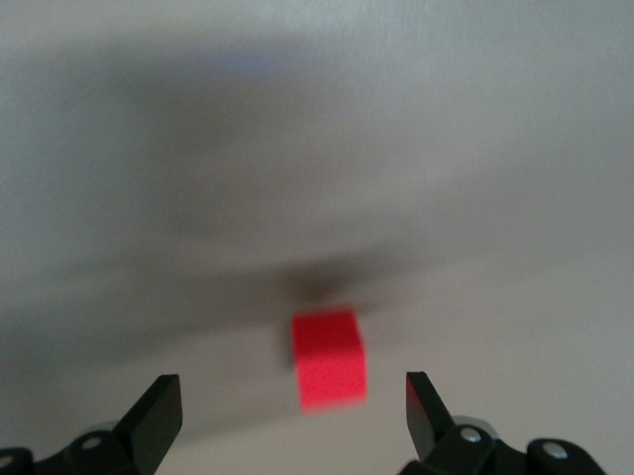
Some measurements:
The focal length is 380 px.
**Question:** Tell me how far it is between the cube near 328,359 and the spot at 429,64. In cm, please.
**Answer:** 12.9 cm

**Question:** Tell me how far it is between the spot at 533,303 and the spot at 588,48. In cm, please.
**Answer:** 12.5 cm

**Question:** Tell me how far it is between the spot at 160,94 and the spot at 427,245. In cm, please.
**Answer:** 13.3 cm

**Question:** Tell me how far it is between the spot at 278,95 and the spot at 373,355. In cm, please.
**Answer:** 14.4 cm

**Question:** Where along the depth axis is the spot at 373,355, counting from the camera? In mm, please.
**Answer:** 213 mm

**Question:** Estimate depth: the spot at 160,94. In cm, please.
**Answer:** 14.5 cm

